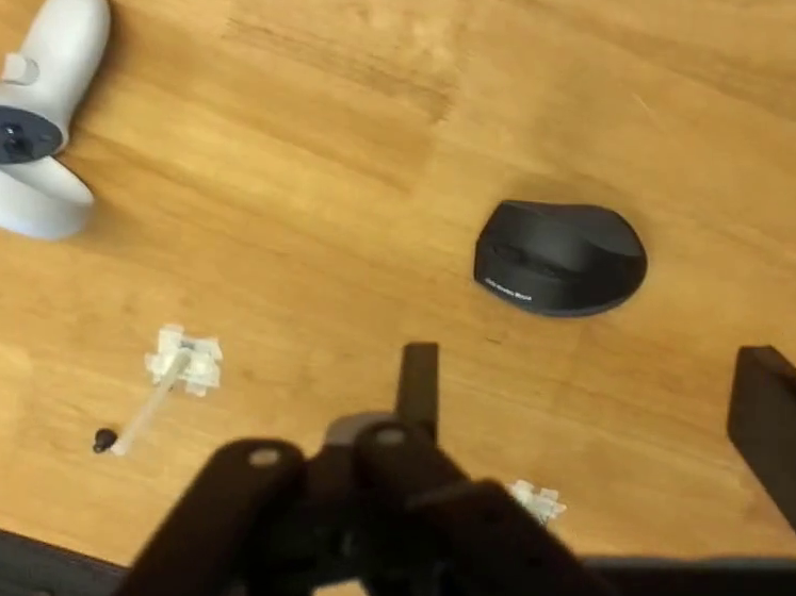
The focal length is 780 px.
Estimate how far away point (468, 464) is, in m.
0.54
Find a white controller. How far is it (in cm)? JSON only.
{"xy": [21, 119], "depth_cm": 42.0}
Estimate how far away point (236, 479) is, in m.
0.11
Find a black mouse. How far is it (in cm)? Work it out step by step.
Pixel: (561, 259)
Edges: (475, 255), (647, 265)
Span in pixels = √((647 − 475)² + (265 − 255)²) = 172 px
Actual span ≈ 10.3 cm
Depth = focal length × actual span / span in pixels = 780 × 10.3 / 172 = 46.7 cm
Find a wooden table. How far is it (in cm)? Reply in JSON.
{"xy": [309, 229], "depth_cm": 48.0}
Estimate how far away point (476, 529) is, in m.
0.09
